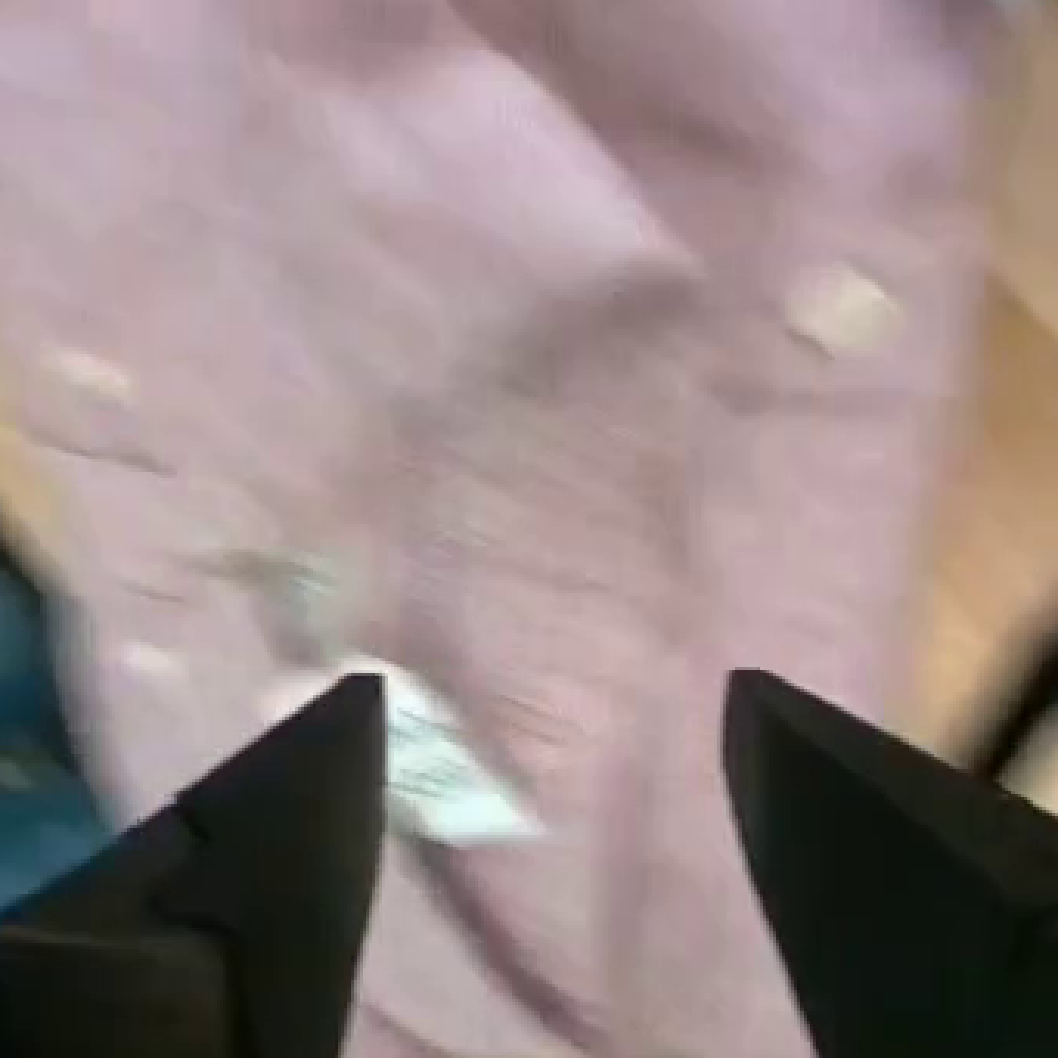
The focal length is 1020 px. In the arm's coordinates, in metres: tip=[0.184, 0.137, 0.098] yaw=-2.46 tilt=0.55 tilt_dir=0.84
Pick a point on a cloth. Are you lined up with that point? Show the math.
Cloth: pixel (476, 280)
Where the gripper would land: (860, 423)
Offset right in the picture ≈ -0.088 m
Offset up in the picture ≈ 0.021 m
Picture right, in the arm's axes = (cos(yaw), sin(yaw)) = (cos(-2.46), sin(-2.46)) = (-0.777, -0.630)
Picture up, in the arm's axes = (-sin(yaw), cos(yaw)) = (0.630, -0.777)
Move = offset right × picture right + offset up × picture up = -0.088 × (-0.777, -0.630) + 0.021 × (0.630, -0.777) = (0.082, 0.039) m
New position = tip + move = (0.184, 0.137) + (0.082, 0.039) = (0.266, 0.176) m
Length of the move = √(0.082² + 0.039²) = 0.091 m
Lined up (within 0.02 m)? 0.091 ≥ 0.02, so no
